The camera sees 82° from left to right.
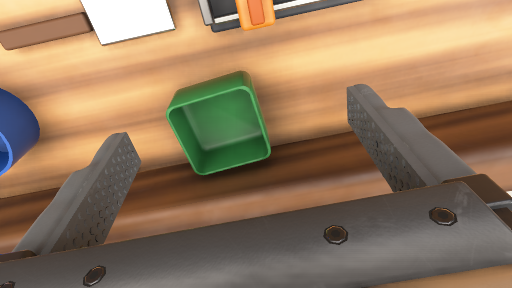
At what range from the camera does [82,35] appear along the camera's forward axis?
26.5cm

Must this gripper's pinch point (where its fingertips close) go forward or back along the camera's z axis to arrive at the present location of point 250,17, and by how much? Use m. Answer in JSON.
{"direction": "forward", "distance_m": 0.056}

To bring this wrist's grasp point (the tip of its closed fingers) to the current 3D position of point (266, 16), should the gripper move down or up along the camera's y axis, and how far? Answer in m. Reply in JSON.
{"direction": "up", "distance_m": 0.083}

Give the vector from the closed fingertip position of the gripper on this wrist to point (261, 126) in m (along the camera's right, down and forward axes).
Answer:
(0.014, -0.007, 0.120)

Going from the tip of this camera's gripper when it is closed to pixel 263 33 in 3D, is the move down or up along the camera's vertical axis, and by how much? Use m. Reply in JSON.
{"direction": "up", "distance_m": 0.092}

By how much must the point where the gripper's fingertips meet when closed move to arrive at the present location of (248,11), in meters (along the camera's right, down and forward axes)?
(0.004, -0.085, 0.059)

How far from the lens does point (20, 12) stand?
252mm

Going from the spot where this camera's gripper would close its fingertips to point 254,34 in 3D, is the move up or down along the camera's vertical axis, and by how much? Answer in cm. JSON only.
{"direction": "up", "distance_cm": 9.1}

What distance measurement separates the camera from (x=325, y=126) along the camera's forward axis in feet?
1.074

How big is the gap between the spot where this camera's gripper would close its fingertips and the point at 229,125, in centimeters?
16.7

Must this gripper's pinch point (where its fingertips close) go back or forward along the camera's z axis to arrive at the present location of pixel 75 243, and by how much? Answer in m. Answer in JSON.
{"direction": "back", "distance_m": 0.053}

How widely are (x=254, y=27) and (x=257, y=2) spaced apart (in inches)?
0.74

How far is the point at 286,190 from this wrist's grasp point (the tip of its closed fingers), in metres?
0.135

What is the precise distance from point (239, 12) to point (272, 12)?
2.4 cm

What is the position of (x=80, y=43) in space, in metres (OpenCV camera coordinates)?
(-0.159, -0.091, 0.268)

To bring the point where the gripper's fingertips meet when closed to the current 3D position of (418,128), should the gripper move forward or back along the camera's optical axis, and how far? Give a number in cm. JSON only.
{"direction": "back", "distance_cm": 4.9}

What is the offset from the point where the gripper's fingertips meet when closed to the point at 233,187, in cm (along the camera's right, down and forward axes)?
(-1.2, 5.1, 13.1)

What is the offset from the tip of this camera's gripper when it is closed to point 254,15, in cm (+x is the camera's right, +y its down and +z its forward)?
(0.8, -8.1, 5.5)

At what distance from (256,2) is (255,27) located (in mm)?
19

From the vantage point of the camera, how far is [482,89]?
0.312 meters
